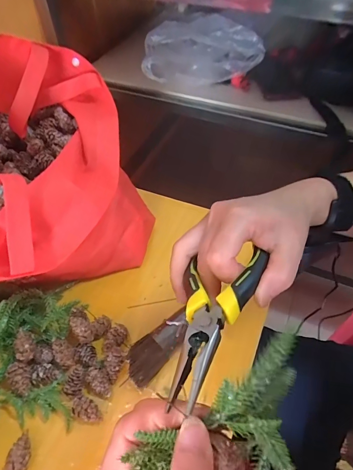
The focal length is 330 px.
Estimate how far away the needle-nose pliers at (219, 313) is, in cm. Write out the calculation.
Edges: (268, 253), (187, 415)
Actual span across the line of sight ≈ 11.6 cm
Span in pixels = √((268 - 187)² + (415 - 253)²) = 181 px
Distance from the camera = focal length × actual span / span in pixels = 330 × 11.6 / 181 = 21.1 cm
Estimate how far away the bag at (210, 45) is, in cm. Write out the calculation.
Edges: (144, 47), (265, 48)
Actual span across the line of sight ≈ 23.3 cm
Span in pixels = √((265 - 144)² + (48 - 47)²) = 121 px
Distance from the camera = focal length × actual span / span in pixels = 330 × 23.3 / 121 = 63.5 cm
